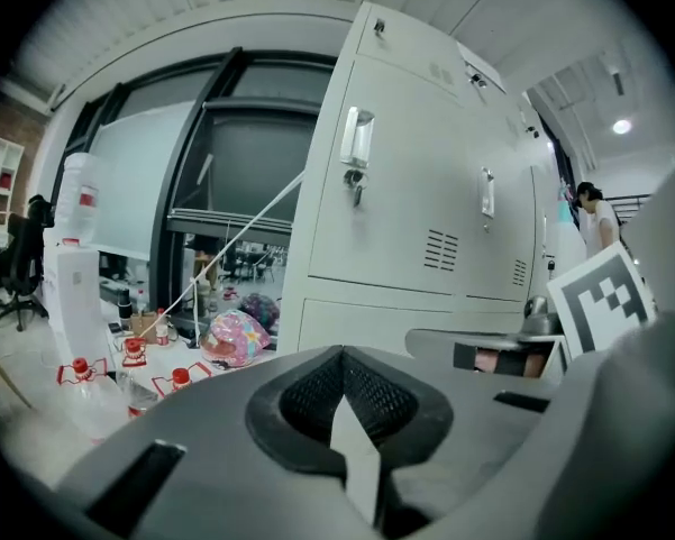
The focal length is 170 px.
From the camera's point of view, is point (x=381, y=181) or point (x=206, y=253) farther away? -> point (x=206, y=253)
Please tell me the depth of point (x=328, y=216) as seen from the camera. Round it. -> around 22 centimetres
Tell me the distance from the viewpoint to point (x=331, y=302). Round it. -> around 23 centimetres
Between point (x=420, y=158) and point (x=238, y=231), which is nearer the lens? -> point (x=420, y=158)
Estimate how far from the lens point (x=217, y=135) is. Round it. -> around 85 centimetres
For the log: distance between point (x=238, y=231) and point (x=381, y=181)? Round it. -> around 86 centimetres
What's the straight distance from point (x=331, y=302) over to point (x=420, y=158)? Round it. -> around 27 centimetres
